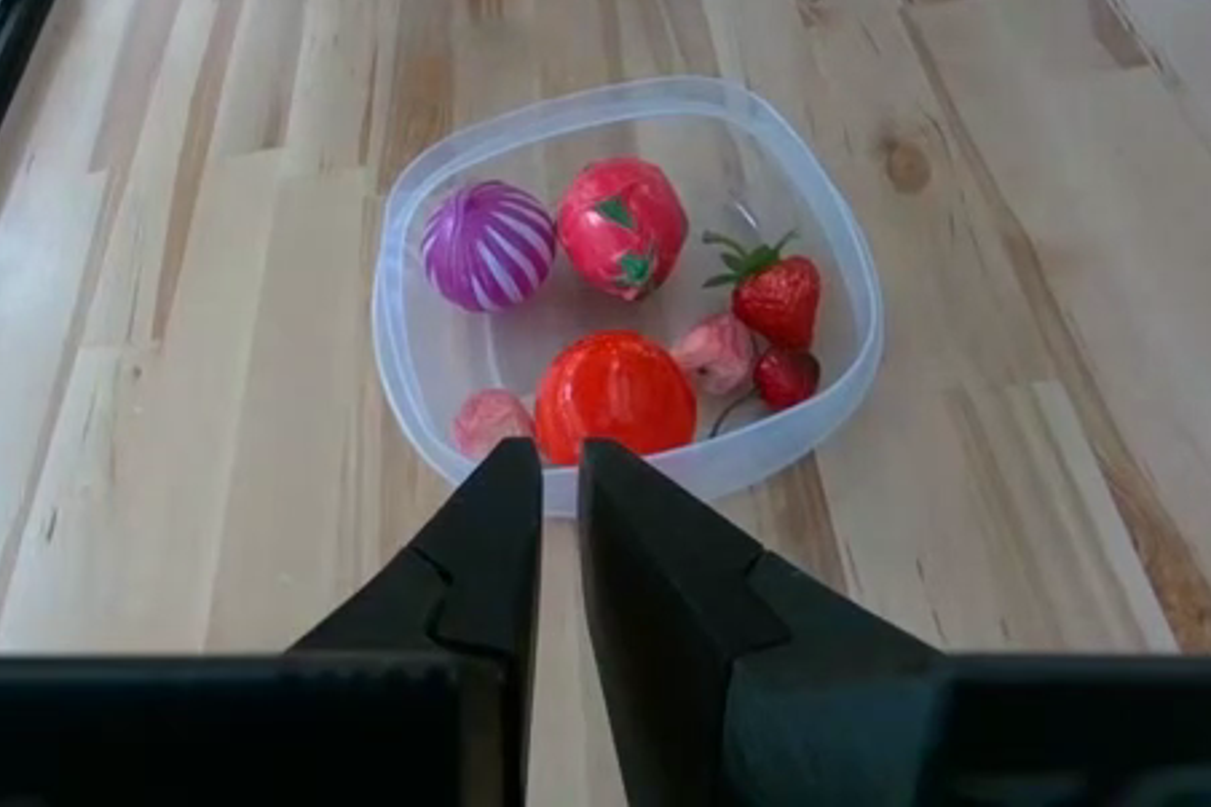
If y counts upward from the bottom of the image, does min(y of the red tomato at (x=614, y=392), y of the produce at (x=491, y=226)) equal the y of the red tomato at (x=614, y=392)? yes
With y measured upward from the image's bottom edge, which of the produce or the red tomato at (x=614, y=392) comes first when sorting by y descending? the produce
